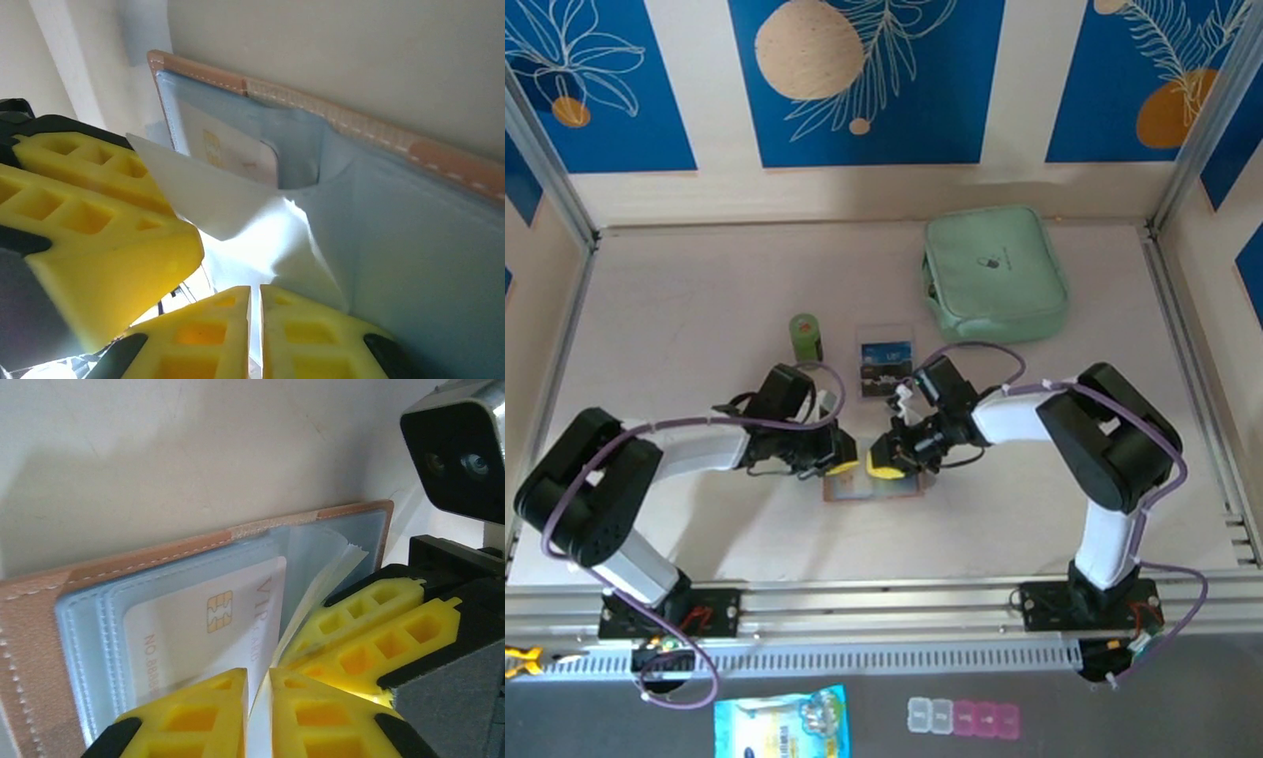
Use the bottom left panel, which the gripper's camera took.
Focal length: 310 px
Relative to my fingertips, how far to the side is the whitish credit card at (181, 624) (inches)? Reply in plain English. Roughly 0.8 in left.
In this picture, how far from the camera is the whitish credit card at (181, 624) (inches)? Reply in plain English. Looks like 3.4 in.
